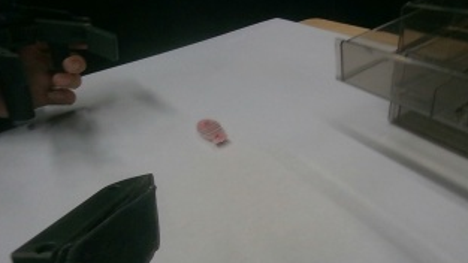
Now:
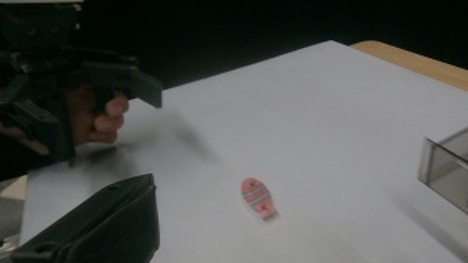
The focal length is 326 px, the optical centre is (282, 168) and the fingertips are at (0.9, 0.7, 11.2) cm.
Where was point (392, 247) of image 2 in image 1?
[328, 152]
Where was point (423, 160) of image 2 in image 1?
[337, 62]
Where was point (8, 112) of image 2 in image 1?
out of view
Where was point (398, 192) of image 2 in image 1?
[333, 118]
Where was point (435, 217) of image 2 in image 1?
[363, 130]
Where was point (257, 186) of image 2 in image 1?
[210, 124]
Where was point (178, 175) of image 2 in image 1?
[138, 126]
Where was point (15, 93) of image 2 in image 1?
out of view
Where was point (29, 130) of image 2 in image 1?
out of view
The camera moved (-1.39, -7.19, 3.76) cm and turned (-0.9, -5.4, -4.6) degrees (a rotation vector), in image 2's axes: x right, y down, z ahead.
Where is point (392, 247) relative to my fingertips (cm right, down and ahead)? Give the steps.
Match in image 1: (328, 152)
Lens distortion: small
Corrected for the turn = (328, 152) rotated by (0.9, 5.4, 4.6) degrees = (361, 152)
Shift in y = 152 - 247 = -95 px
Pixels from centre = 152 - 168 = -16 px
Depth = (focal length · move down - pixels from centre · move ahead) / shift = (326 · (-7.19) - (-16) · 3.76) / (-95) = (-2343.94 - (-60.16)) / (-95) = -2283.78 / (-95) = 24.0 cm
Right of the camera = (x - centre x) · depth / focal length = (392 - 282) · 24.0 / 326 = 8.1 cm
Down from the camera = (y - centre y) · depth / focal length = (247 - 168) · 24.0 / 326 = 5.8 cm
Offset = (right, down, depth) - fingertips = (8.1, 5.8, 24.0) - (0.9, 0.7, 11.2) = (7.2, 5.1, 12.8) cm
Would closing now pinch that exact spot? no
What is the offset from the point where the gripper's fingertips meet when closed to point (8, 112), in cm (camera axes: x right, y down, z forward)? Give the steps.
Match in image 1: out of view, so can't triangulate
Estimated depth ≈ 23.0 cm
Right of the camera ≈ -19.5 cm
Down from the camera ≈ -4.0 cm
Offset = (right, down, depth) - fingertips = (-19.5, -4.0, 23.0) - (0.9, 0.7, 11.2) = (-20.4, -4.7, 11.8) cm
Would closing now pinch that exact spot? no
